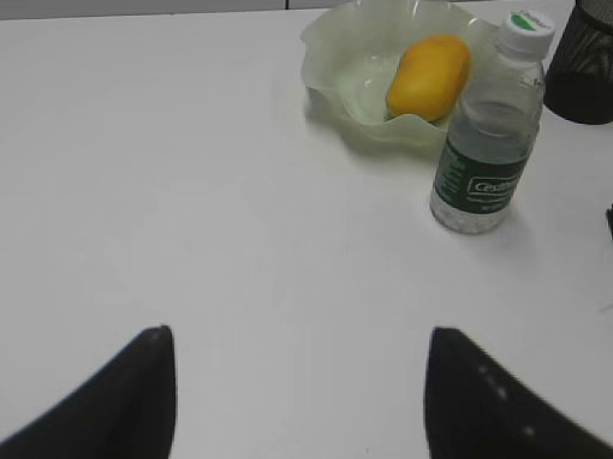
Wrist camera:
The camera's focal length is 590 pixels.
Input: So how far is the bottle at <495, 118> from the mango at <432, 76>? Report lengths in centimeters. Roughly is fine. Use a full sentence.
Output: The estimated distance from the mango at <432, 76> to the bottle at <495, 118> is 15cm.
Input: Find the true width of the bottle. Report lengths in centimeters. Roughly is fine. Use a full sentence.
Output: The bottle has a width of 6cm.
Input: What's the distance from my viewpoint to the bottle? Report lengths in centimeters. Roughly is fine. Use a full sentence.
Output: In camera coordinates, the bottle has a depth of 40cm.
